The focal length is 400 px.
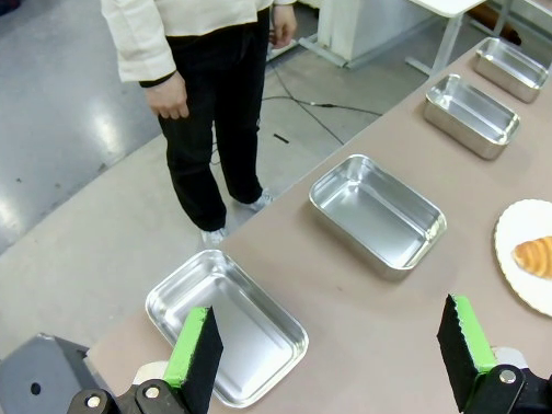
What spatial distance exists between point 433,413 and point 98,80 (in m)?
2.450

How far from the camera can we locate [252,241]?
0.574 metres

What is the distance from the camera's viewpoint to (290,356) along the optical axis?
0.474m

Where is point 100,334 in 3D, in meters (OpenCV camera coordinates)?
(-0.682, 0.488, 1.379)

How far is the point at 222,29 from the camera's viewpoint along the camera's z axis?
803 mm

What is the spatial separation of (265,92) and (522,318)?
1.858 meters

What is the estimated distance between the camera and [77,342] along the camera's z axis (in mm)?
1356

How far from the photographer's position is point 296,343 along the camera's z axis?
1.542 ft

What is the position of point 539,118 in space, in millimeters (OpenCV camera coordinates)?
(597, -203, 752)

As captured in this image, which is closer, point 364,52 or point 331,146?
point 331,146

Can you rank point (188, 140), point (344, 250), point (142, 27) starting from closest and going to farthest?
point (344, 250)
point (142, 27)
point (188, 140)

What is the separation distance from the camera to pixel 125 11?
61.5 centimetres

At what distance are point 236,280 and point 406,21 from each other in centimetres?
247.9

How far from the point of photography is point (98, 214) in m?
1.682

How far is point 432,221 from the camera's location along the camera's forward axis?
557 mm

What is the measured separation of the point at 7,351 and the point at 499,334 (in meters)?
1.711

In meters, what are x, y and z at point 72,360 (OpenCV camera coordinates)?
(-0.545, 0.405, 0.909)

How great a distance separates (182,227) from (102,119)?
2.895ft

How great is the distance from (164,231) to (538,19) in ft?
11.240

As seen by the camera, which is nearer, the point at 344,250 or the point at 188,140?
the point at 344,250

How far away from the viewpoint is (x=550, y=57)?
252.7 centimetres

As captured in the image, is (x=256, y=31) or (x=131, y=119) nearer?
(x=256, y=31)

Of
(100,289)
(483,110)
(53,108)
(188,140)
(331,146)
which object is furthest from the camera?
(53,108)
